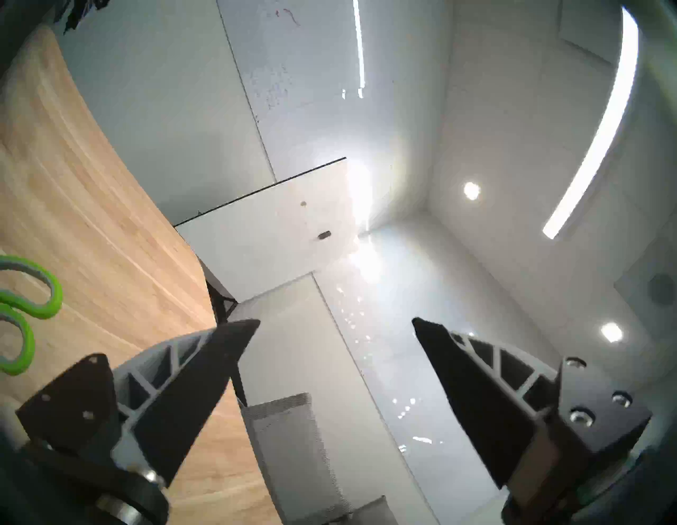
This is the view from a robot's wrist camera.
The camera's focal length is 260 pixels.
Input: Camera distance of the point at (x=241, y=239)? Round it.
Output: 88 inches
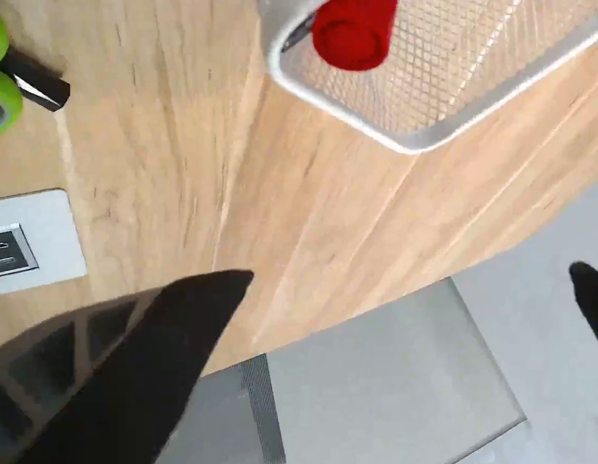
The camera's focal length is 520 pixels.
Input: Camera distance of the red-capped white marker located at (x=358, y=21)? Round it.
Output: 4 inches
